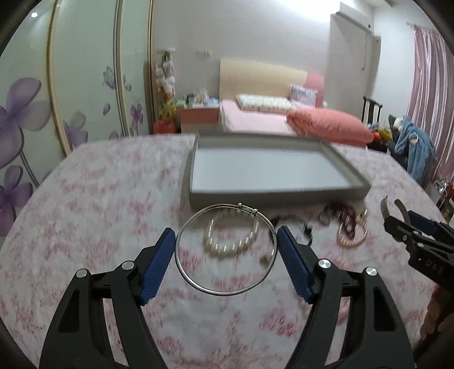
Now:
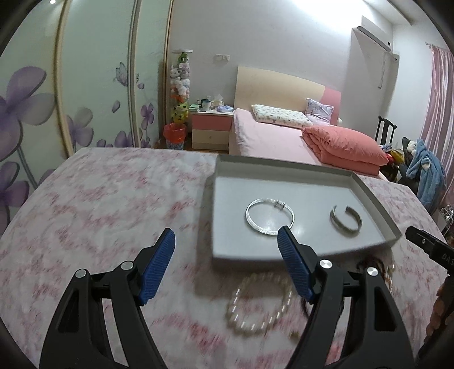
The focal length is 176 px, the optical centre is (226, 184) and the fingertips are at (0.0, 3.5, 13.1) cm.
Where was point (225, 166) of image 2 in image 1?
[205, 141]
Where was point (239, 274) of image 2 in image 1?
[214, 209]
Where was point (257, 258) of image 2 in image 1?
[228, 191]
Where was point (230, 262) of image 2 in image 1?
[205, 196]
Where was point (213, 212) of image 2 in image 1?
[193, 167]
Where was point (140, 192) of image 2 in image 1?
[135, 166]
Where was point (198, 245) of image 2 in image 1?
[182, 193]
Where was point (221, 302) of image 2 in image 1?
[199, 232]
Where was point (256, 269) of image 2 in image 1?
[227, 204]
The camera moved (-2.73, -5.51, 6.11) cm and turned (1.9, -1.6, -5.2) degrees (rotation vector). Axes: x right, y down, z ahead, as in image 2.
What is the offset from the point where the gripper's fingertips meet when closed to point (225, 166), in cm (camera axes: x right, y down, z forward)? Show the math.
In image 1: (205, 141)
Lens distortion: too large to triangulate
Depth by eye: about 32.2 cm
Right of the camera = (x - centre x) * depth / focal length = (225 - 226) * 32.2 / 176 = -0.2 cm
Down from the camera = (y - centre y) * depth / focal length = (166 - 184) * 32.2 / 176 = -3.3 cm
From the fingertips = (right, down, depth) - fingertips = (-0.2, -3.3, 32.2) - (0.0, 3.5, 13.1) = (-0.2, -6.8, 19.1) cm
Would the fingertips close on that exact spot? no
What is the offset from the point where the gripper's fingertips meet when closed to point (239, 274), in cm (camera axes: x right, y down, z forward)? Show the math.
In image 1: (214, 209)
Lens distortion: too large to triangulate
Depth by eye: about 17.3 cm
Right of the camera: about 1.5 cm
Down from the camera: about 9.8 cm
From the fingertips = (right, down, depth) - fingertips = (1.5, 9.8, 17.3) - (0.0, 3.5, 13.1) = (1.5, 6.3, 4.2) cm
Would the fingertips close on that exact spot? no
